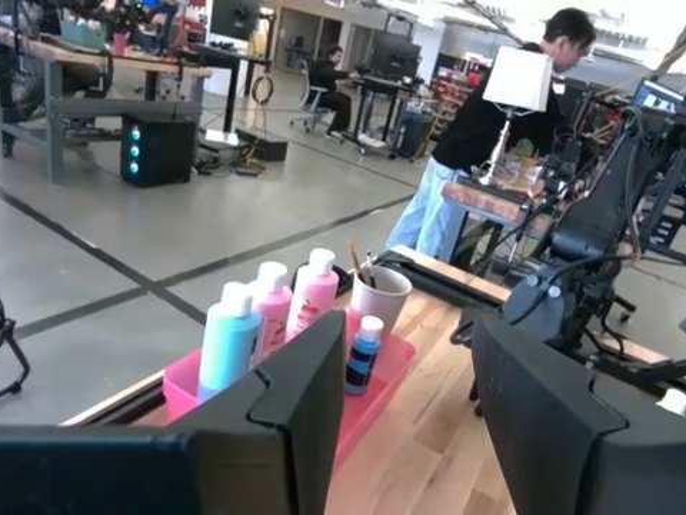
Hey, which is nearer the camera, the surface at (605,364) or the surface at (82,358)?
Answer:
The surface at (605,364).
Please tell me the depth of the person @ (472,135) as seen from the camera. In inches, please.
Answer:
77.8in.
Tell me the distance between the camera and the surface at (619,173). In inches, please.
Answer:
20.9in.
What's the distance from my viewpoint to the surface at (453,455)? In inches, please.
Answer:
20.5in.
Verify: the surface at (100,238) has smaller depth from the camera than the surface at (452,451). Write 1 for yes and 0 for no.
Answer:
0
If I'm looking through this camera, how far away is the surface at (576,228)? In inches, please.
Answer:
20.2in.
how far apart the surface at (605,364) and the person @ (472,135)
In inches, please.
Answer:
55.7in.
